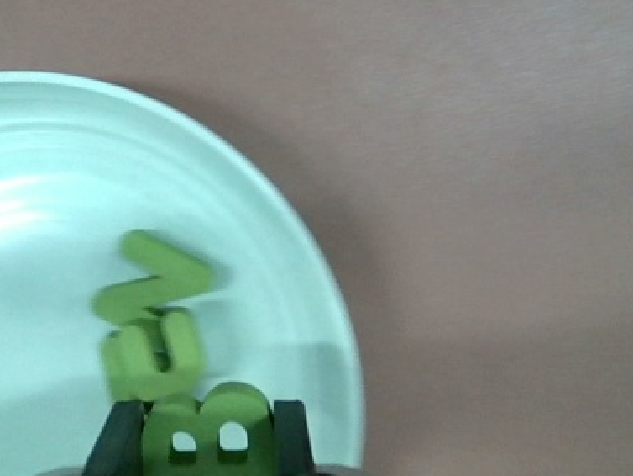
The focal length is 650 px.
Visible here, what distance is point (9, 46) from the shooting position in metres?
0.21

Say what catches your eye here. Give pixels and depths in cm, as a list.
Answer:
- green letters [156,332]: 21.2 cm

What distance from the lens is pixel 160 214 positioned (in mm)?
211

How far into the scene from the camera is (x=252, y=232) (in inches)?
8.26

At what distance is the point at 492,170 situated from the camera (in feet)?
0.72

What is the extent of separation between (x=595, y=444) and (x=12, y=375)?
19.8 cm

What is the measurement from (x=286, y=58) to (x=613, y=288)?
0.13 metres

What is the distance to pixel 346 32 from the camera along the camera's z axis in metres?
0.21

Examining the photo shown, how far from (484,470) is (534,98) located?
0.12 m

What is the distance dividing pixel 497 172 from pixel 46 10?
0.16 metres

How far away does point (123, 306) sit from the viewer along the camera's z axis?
0.21m

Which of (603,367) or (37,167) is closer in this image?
(37,167)

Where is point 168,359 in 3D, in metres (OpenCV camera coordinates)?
(-0.049, 0.040, 0.212)

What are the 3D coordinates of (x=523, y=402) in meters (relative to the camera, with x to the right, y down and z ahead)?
(0.068, 0.054, 0.228)

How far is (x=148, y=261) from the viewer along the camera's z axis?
0.21 m

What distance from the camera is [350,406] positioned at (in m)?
0.20
